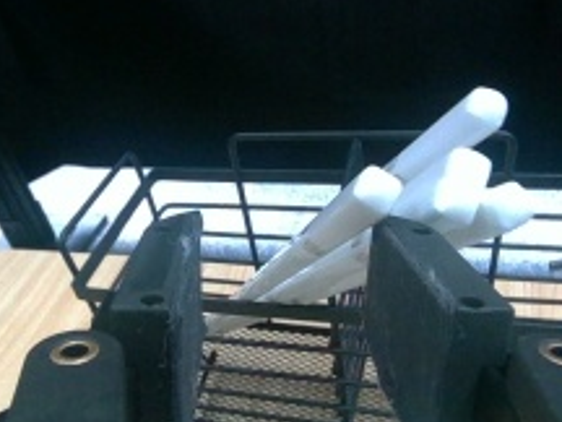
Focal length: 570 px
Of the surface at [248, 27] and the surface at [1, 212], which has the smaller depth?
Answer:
surface at [248, 27]
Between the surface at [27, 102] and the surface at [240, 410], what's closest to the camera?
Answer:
surface at [240, 410]
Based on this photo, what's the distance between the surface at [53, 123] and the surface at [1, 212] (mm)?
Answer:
259
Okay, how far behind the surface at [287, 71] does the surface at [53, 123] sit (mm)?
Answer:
238
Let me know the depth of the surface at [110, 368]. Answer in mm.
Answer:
65
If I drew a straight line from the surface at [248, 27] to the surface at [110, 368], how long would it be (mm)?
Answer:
1132
